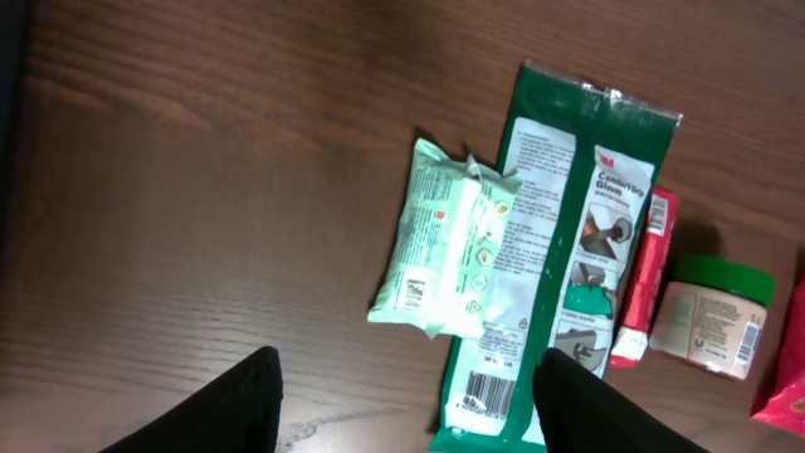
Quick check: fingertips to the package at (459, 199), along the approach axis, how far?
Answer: 7.3 inches
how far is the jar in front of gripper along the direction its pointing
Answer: 7.1 inches
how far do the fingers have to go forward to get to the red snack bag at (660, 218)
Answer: 9.5 inches
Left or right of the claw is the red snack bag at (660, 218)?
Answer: right
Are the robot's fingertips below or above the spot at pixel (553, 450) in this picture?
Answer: above
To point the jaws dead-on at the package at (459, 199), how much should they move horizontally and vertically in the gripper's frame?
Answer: 1.4 inches to the right, then 1.3 inches down
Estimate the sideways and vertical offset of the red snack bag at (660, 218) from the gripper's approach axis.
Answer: 8.5 inches to the right, then 2.9 inches down
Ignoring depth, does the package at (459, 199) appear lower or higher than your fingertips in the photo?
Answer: higher
